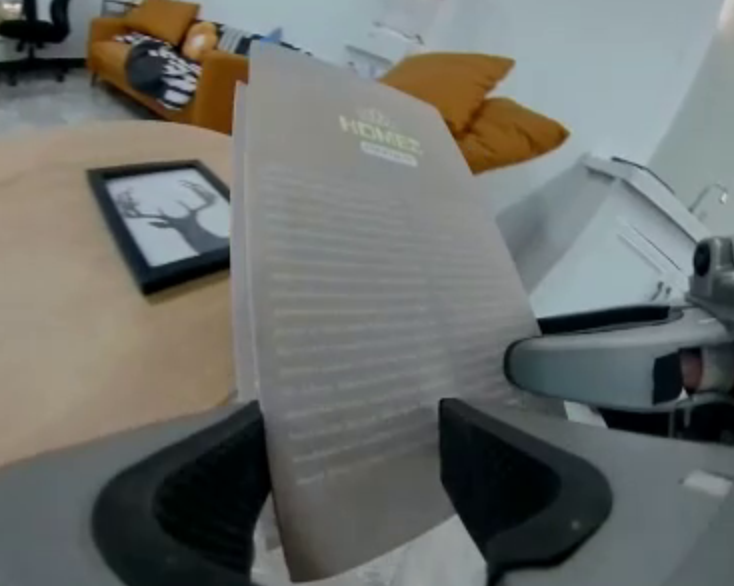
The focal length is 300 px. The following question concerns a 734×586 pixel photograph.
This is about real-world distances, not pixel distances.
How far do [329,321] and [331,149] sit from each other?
7.1 centimetres

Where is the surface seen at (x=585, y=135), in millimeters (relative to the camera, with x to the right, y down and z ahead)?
(901, -624, 998)

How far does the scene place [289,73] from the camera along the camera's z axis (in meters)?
0.120

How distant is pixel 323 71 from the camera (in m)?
0.131

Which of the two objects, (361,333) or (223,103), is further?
(223,103)

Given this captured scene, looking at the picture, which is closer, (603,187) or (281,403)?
(281,403)

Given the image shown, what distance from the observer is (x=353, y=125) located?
0.127 metres

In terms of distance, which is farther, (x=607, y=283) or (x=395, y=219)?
(x=607, y=283)

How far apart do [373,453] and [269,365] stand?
0.043 metres

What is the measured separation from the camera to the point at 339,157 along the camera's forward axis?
117 mm

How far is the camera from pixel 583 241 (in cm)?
85.0

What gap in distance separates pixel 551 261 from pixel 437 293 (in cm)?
105.7

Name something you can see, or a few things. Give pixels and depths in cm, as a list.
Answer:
- book (359,289): 10.4 cm

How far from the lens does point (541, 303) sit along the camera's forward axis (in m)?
0.979

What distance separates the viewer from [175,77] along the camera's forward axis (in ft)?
3.608

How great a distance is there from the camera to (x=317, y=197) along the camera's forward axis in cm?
10.7

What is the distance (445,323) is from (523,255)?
134.3 centimetres

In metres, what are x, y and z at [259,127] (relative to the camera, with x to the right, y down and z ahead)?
(-0.043, -0.066, 0.106)
